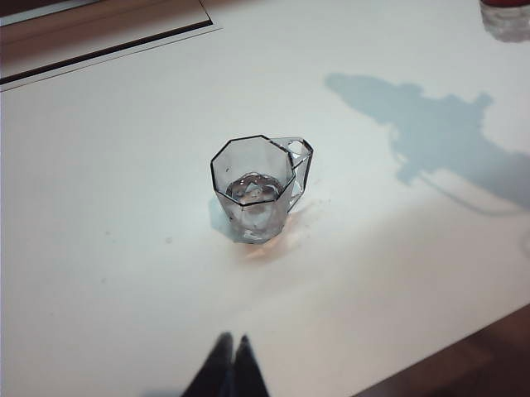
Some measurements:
The separation between the fingertips and the mug seen at <260, 171> measures 319 mm.
